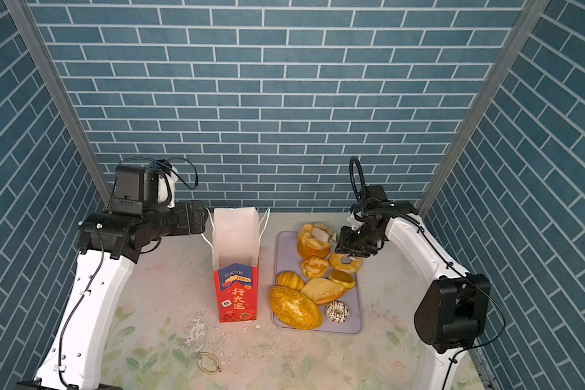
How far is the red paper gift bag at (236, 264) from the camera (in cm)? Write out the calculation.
Opposite edges: (236, 205), (236, 323)
Actual span: about 34.7 cm
Apparent span = 323 - 205 = 118 px
Focal length: about 320 px
Distance = focal length * actual span / apparent span = 320 * 34.7 / 118 = 94.1 cm
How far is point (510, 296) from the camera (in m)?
0.83
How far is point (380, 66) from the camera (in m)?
0.87
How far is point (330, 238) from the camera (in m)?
1.00
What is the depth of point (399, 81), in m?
0.90
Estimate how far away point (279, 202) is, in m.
1.24
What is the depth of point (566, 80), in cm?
68.8
